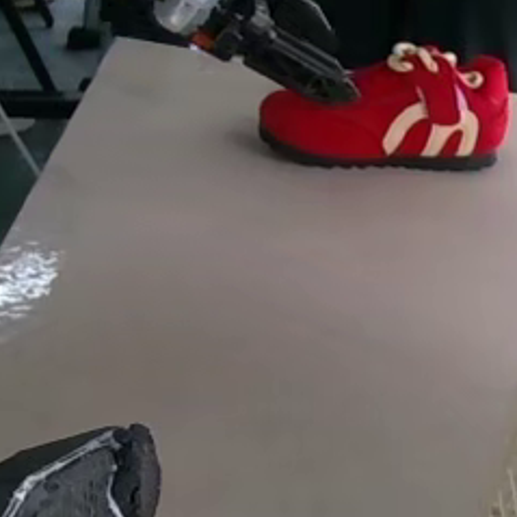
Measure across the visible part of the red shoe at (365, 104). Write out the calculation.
Actual size ≈ 15.5 cm
Opposite edges: (265, 101), (507, 109)
Apparent size = √((507 - 265)² + (109 - 101)²) = 242 px
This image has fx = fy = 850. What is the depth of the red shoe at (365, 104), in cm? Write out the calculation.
Distance from the camera = focal length · actual size / apparent size = 850 · 15.5 / 242 = 54.4 cm
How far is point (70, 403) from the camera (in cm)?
36.0
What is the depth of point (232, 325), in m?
0.409
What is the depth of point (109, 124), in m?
0.552
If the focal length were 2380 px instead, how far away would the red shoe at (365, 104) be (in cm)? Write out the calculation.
Distance from the camera = focal length · actual size / apparent size = 2380 · 15.5 / 242 = 152.4 cm
